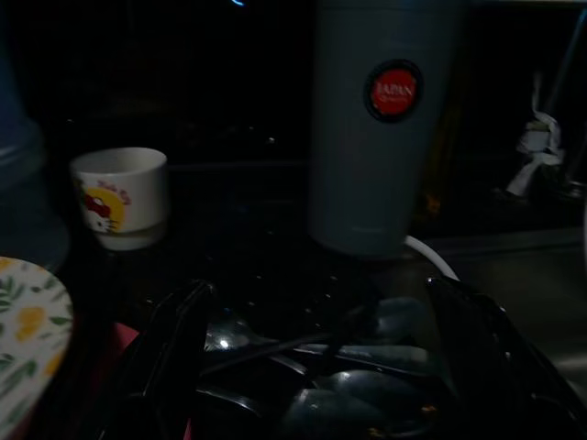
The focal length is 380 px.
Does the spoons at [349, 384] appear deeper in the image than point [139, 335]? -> Yes
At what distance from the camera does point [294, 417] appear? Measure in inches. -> 8 inches
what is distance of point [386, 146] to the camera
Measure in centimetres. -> 32 centimetres
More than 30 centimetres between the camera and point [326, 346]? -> No
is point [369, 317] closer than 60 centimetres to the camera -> Yes
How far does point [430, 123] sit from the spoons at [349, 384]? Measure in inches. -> 9 inches
